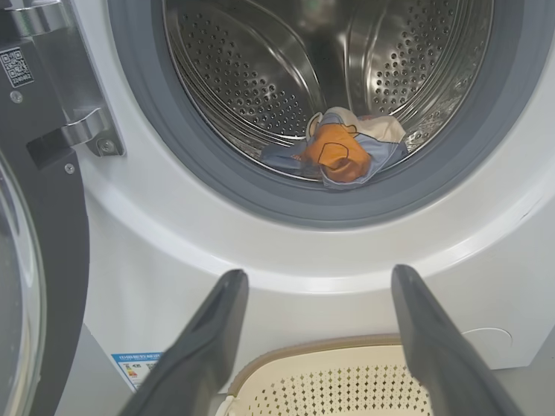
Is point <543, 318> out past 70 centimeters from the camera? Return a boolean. false
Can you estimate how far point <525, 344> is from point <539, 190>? 20 centimeters
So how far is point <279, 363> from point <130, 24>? 35 centimeters
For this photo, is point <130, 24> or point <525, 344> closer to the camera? point <130, 24>
